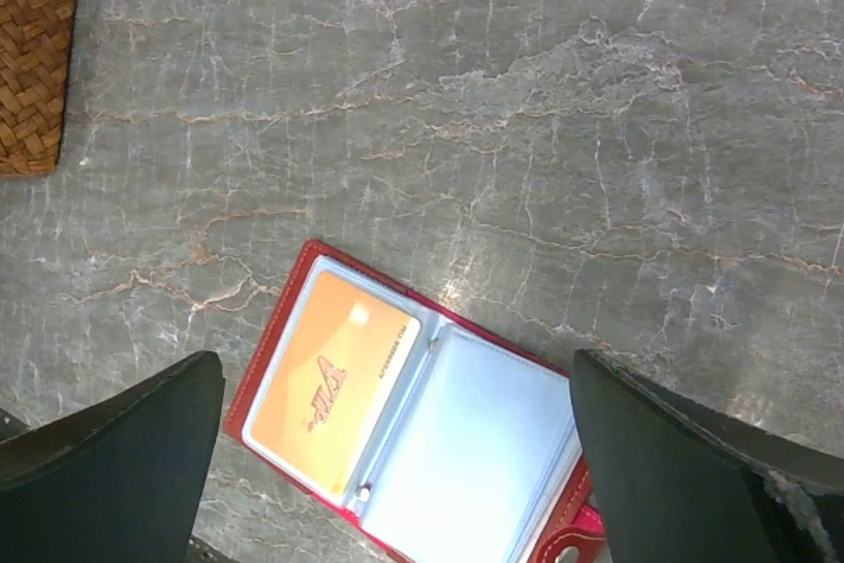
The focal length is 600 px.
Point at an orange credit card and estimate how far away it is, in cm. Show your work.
Pixel: (353, 336)
Edges: (291, 466), (371, 296)
Span in the image = sqrt((371 - 291)^2 + (466 - 296)^2) = 188 px
Physical span: about 8.5 cm
Depth = focal length * physical span / span in the image = 600 * 8.5 / 188 = 27.1 cm
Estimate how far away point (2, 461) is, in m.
0.080
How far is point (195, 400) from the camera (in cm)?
12.9
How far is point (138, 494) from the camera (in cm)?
10.2
